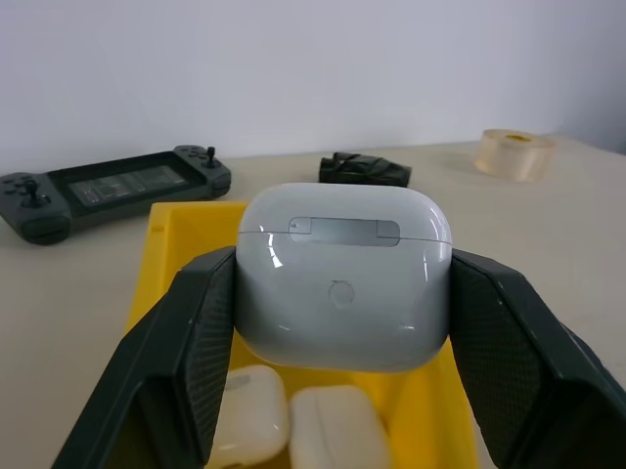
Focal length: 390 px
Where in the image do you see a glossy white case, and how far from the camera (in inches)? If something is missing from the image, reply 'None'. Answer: <343, 287>, 3.4 inches
